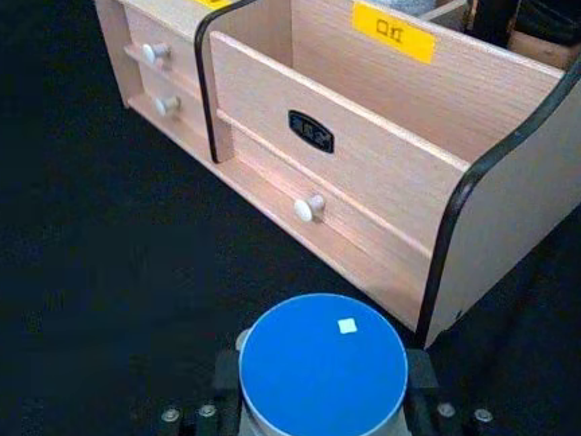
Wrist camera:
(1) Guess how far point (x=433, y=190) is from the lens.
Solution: 19.7 cm
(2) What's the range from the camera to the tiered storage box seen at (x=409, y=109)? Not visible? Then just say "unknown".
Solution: 26.4 cm
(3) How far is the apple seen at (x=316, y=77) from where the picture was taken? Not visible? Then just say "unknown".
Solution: unknown
